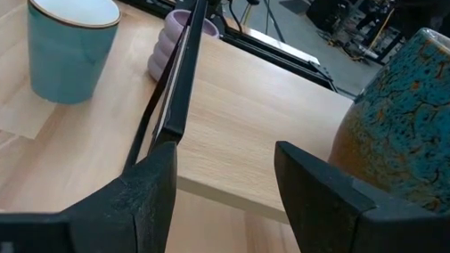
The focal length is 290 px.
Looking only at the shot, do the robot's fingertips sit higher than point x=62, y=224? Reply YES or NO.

YES.

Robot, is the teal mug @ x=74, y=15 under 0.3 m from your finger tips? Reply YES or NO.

YES.

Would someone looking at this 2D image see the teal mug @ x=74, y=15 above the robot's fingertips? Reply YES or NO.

YES.

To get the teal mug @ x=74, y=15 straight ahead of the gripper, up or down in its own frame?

Up.

